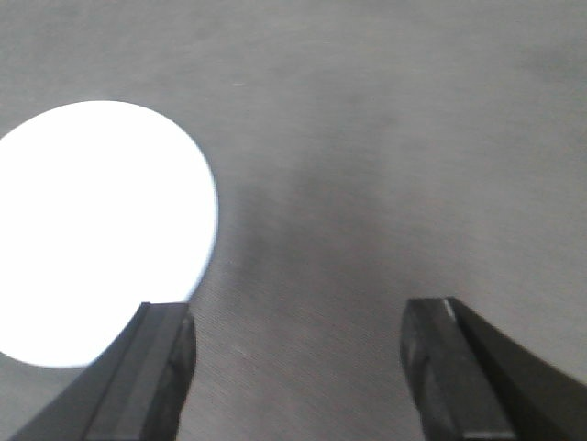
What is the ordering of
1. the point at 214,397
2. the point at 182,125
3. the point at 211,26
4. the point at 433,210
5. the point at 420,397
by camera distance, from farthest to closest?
the point at 211,26, the point at 182,125, the point at 433,210, the point at 214,397, the point at 420,397

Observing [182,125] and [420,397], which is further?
[182,125]

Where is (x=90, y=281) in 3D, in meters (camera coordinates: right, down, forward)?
(-0.135, 0.051, 0.302)

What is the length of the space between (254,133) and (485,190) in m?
0.172

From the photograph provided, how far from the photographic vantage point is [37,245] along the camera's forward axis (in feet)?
1.034

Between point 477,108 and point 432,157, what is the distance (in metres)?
0.053

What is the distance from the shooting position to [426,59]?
356mm

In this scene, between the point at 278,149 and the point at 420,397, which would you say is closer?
the point at 420,397

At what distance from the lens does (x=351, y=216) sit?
316 mm

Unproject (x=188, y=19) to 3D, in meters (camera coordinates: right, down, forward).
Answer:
(-0.090, -0.158, 0.389)

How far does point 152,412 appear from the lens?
3.21 inches

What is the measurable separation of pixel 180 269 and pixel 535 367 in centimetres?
24.6

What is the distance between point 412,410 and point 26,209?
0.292m

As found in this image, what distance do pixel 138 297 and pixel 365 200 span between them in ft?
0.544

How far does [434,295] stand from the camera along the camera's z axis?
29.3cm

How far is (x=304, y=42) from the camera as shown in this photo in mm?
371

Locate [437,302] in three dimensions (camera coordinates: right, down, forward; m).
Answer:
(0.035, 0.024, 0.110)

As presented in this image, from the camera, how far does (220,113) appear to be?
1.161 ft

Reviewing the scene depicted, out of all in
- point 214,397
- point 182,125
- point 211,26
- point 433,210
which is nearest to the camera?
point 214,397

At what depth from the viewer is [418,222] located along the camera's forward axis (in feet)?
1.020

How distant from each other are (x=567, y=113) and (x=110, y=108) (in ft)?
1.097

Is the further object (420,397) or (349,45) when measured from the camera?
(349,45)

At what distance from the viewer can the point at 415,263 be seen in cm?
30.1
